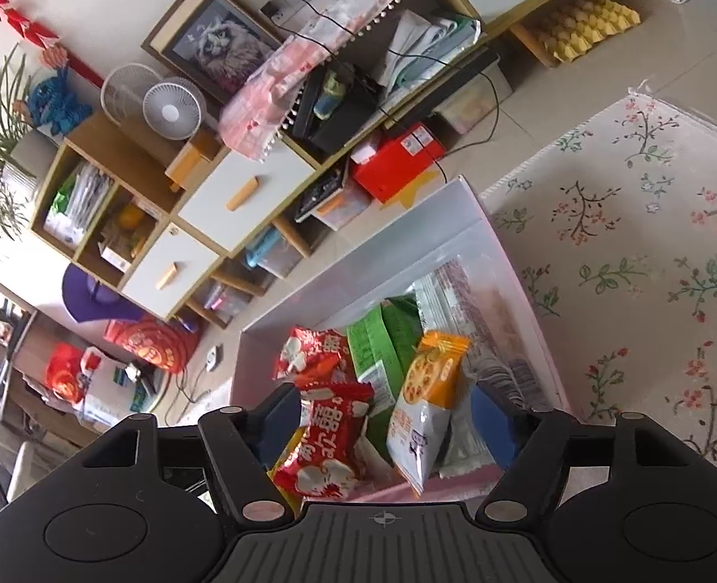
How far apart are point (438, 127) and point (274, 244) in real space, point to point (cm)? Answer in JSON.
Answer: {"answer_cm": 57.0}
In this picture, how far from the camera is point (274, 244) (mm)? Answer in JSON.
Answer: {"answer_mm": 1201}
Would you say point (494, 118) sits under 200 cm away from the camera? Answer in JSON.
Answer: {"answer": true}
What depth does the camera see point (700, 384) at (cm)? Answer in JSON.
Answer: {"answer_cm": 13.9}
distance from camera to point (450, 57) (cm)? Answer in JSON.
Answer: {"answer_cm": 79.0}
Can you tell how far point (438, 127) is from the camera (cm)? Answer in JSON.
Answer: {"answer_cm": 99.1}
